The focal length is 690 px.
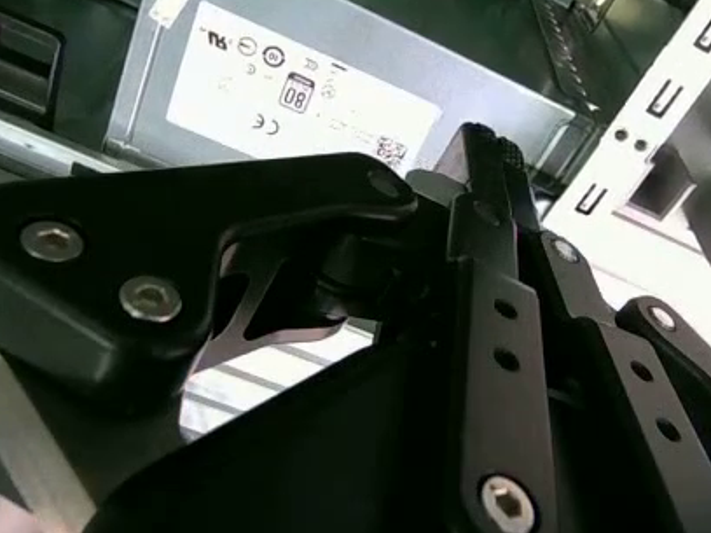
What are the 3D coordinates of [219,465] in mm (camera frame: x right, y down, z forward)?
(-13, 18, 68)

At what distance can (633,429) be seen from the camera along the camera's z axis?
7.9 cm

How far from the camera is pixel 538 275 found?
4.56 inches

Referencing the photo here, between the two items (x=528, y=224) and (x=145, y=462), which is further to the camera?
(x=528, y=224)

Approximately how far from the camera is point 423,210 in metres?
0.122

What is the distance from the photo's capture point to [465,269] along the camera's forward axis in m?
0.096

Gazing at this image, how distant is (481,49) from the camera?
212mm

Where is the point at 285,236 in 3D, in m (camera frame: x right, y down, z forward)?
(-0.010, -0.004, 0.100)

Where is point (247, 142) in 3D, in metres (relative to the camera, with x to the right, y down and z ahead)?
(-0.035, -0.040, 0.226)

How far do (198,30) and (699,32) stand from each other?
0.142 meters

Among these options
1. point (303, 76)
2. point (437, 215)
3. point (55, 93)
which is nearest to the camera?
point (437, 215)

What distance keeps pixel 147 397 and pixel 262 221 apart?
0.029 meters

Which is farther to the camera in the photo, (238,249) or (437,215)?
(437,215)

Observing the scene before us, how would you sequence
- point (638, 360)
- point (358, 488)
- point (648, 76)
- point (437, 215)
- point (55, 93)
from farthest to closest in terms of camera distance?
1. point (55, 93)
2. point (648, 76)
3. point (437, 215)
4. point (638, 360)
5. point (358, 488)

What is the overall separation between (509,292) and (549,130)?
0.128m

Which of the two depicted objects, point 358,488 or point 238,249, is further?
point 238,249

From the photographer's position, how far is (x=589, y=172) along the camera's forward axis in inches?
7.86

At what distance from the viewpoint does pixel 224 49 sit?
0.208 m

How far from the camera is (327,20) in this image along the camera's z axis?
198 mm

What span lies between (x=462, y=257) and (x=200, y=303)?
0.039 m

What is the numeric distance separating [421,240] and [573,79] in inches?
5.76

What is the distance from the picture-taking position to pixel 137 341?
0.237ft

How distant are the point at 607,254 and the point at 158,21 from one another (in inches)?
12.24
